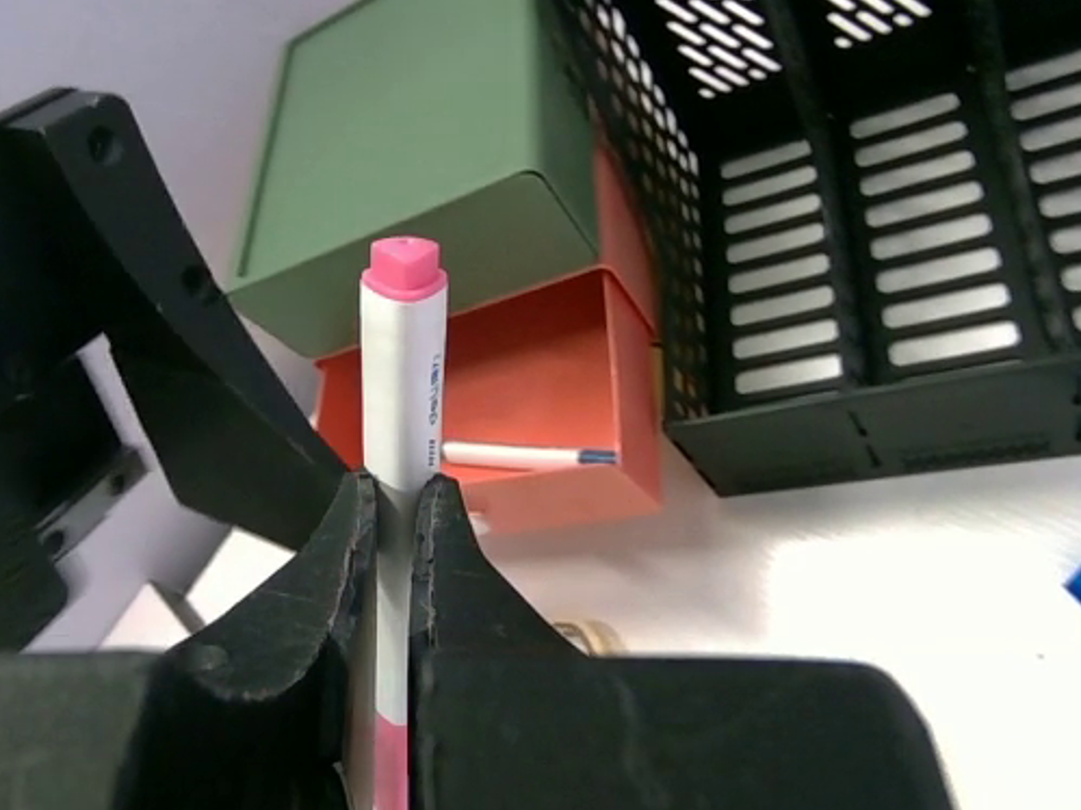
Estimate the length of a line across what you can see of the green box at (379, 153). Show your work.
Physical size ≈ 18.2 cm
Edges: (254, 199), (568, 85)
Size in the image = √((568 - 254)² + (199 - 85)²) = 334 px
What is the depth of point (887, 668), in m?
0.390
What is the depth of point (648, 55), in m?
0.514
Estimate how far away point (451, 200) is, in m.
0.374
